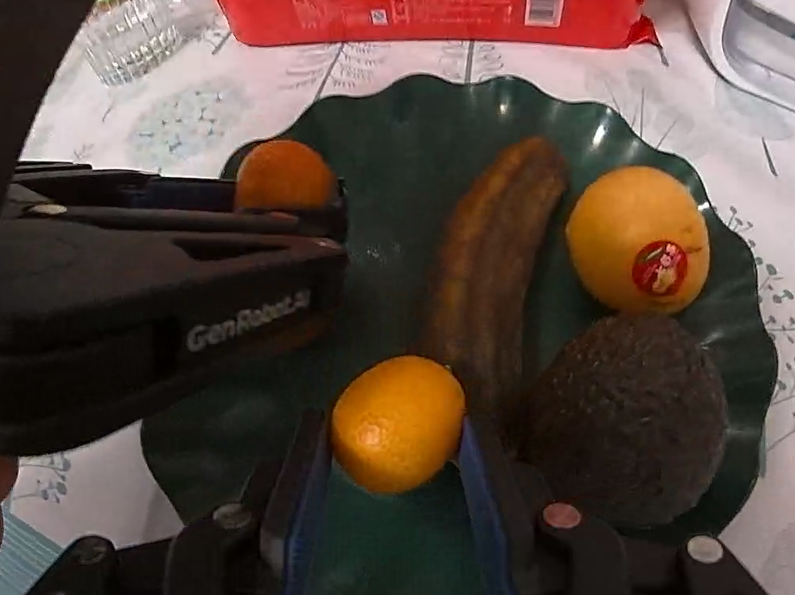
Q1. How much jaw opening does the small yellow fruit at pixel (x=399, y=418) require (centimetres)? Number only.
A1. 3.5

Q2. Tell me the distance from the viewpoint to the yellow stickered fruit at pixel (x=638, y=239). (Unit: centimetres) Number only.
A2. 14.3

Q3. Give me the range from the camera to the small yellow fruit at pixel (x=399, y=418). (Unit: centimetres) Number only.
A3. 10.7

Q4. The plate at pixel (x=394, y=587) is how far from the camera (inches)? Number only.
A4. 5.2

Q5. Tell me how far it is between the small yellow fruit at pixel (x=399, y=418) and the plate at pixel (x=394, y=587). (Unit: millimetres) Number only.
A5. 69

